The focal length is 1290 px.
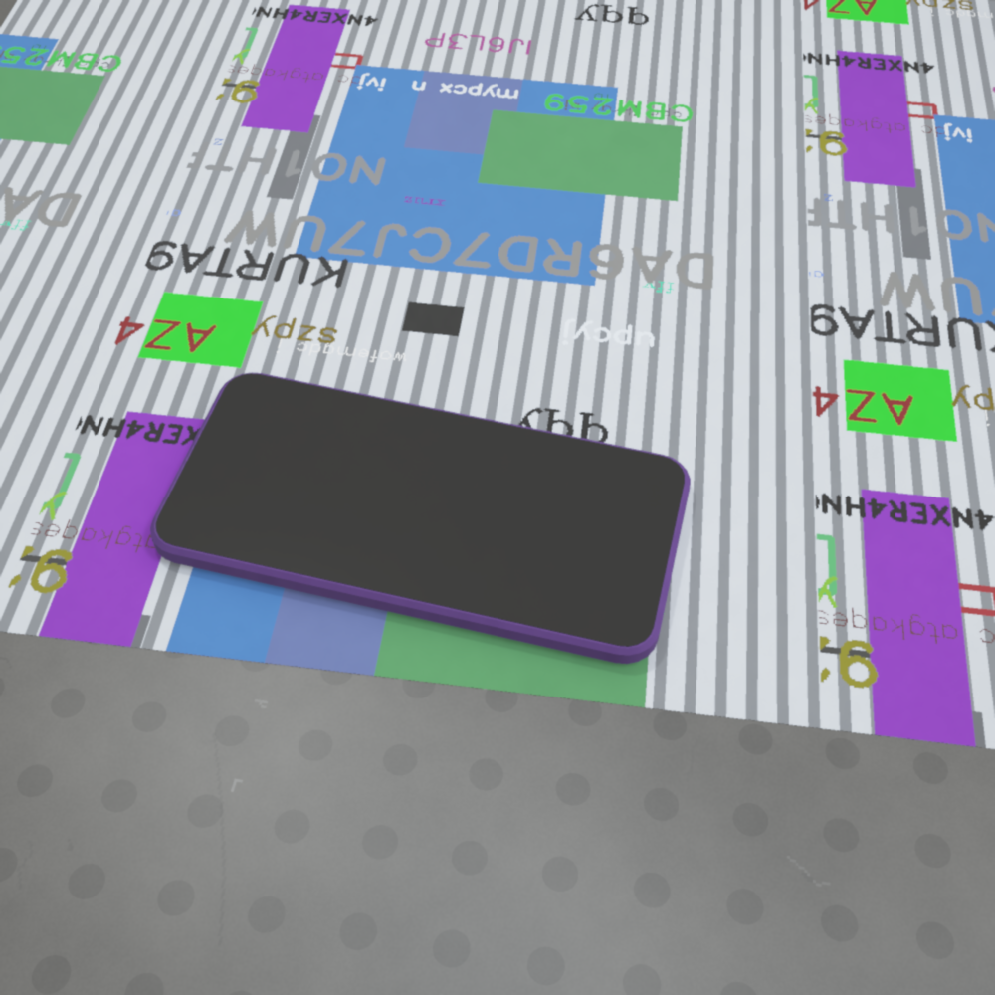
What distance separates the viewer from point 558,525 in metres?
0.400

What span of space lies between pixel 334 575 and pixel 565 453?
0.086 m

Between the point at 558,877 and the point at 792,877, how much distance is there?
0.203ft

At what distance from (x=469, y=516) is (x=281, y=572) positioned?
60mm

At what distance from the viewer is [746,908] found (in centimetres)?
33.6

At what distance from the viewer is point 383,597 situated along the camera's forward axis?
1.259ft

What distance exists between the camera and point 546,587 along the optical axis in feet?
1.266

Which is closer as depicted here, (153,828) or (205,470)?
(153,828)

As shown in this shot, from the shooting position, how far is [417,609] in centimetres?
38.3

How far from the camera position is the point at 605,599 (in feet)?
1.258

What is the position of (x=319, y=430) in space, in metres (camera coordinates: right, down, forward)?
(-0.058, -0.022, 0.422)

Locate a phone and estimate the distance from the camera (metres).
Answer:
(430, 515), 0.401 metres

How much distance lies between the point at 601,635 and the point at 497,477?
0.066 metres

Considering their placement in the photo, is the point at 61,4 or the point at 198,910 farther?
the point at 61,4

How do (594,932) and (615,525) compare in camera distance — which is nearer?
(594,932)

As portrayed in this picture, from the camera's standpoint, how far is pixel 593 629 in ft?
1.237

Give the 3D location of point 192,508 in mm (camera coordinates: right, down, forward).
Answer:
(-95, 4, 402)

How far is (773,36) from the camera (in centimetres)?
57.3
